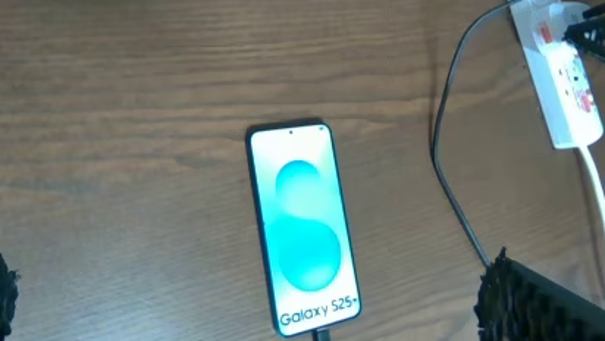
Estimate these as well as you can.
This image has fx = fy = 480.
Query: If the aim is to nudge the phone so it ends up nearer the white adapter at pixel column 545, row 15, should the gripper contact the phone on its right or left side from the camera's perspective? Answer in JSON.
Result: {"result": "left"}
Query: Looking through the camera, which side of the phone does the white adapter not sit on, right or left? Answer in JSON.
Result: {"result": "left"}
